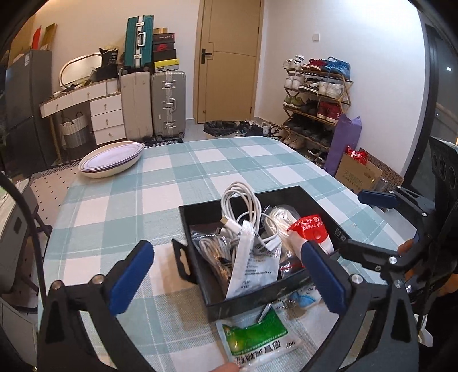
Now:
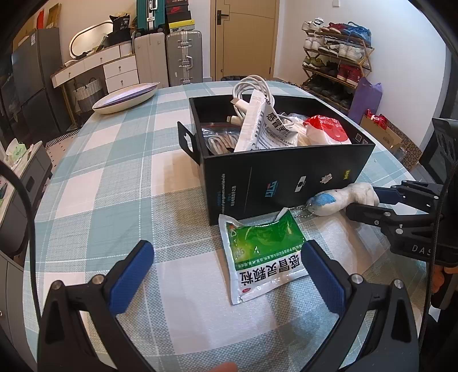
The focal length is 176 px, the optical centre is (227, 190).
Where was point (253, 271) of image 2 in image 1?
[245, 356]
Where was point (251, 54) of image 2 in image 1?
[233, 94]
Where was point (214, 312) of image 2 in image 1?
out of view
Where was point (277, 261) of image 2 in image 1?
[263, 347]
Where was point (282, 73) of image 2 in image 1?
[262, 112]
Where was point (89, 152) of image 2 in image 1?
[81, 230]
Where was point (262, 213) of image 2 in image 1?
[250, 309]
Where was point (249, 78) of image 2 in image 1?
[236, 184]
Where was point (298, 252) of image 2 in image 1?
[279, 338]
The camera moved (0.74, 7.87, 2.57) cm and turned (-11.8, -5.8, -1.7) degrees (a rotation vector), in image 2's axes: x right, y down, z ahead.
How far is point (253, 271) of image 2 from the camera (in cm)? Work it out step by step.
In image 1: (245, 356)
Lens distortion: too large to triangulate
Depth by eye: about 11.8 cm
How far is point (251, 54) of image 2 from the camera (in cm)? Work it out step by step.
In image 1: (233, 94)
Lens distortion: too large to triangulate
Depth by eye: about 186.3 cm
